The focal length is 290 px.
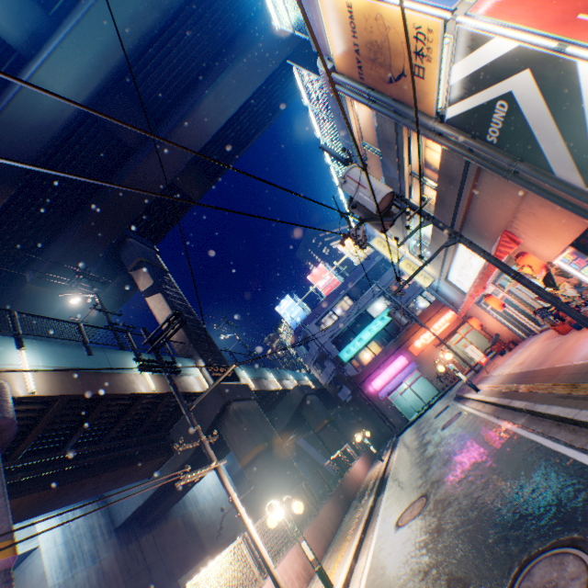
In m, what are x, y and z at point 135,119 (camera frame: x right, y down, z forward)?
(-10.81, -11.88, 20.06)

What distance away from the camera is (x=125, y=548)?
16.4 meters

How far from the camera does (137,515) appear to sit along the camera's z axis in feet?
57.9

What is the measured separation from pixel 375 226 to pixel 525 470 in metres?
7.18

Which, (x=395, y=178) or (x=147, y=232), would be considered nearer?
(x=395, y=178)

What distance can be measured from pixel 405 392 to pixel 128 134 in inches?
1385

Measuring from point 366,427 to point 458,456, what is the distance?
76.5 ft

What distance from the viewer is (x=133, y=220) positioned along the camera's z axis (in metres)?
23.4

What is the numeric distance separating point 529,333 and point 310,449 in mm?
51838

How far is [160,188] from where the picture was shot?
23.1 metres

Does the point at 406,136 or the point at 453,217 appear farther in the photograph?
the point at 453,217

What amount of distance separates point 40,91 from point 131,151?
23307 mm

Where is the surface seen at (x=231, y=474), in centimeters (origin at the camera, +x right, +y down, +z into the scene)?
(-615, 1789, 2914)

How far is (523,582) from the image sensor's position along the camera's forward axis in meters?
3.49

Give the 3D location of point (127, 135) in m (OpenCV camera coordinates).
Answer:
(-11.56, -10.98, 20.38)

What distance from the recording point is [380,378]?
3152cm

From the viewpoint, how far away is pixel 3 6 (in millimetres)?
13898

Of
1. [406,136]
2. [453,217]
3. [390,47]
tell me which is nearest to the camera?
[390,47]

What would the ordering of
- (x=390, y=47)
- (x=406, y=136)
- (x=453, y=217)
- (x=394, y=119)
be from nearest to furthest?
(x=390, y=47) → (x=394, y=119) → (x=406, y=136) → (x=453, y=217)

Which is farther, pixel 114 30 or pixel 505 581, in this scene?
pixel 114 30

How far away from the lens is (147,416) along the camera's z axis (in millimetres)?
15336

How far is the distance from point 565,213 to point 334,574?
459 inches

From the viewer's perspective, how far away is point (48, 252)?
22016 millimetres
